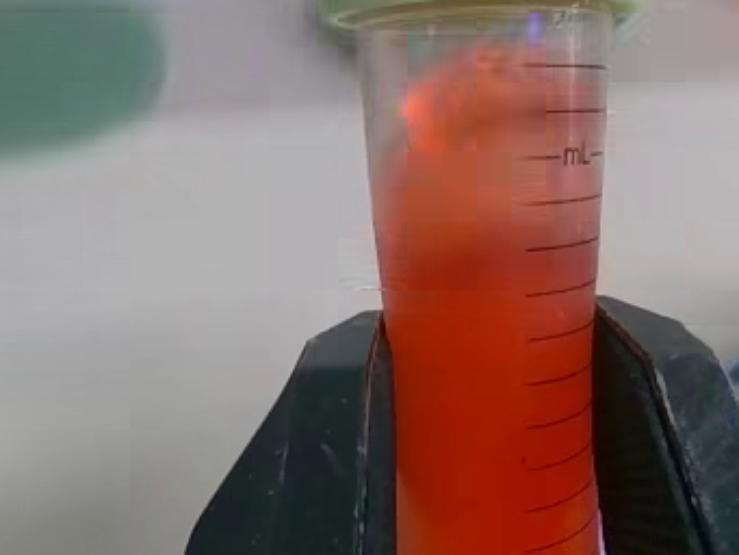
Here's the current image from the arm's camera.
1. Pixel 716,475 vs pixel 588,280, which is nearer the lens? Answer in a sentence.
Between pixel 716,475 and pixel 588,280, the one more in the foreground is pixel 716,475.
2. Pixel 423,521 vs pixel 133,94, which is nearer the lens? Answer in a sentence.
Between pixel 423,521 and pixel 133,94, the one more in the foreground is pixel 423,521.
3. Pixel 131,79 vs pixel 534,135, which is nearer the lens? Answer in a sentence.
Between pixel 131,79 and pixel 534,135, the one more in the foreground is pixel 534,135.
4. From this vantage point, how far off is pixel 514,172? Measure in cm. Roughly is fine. Answer in a sentence.
From the look of it, pixel 514,172 is 8 centimetres from the camera.
5. dist pixel 716,475 to pixel 534,135? Measure in cm. Roughly is fine. Tell me briefly.
The distance of pixel 716,475 from pixel 534,135 is about 4 centimetres.
6. How far is pixel 131,79 to pixel 514,172? Measure in cm. Roughly is fine. Tell me briefly.
Pixel 131,79 and pixel 514,172 sit about 45 centimetres from each other.
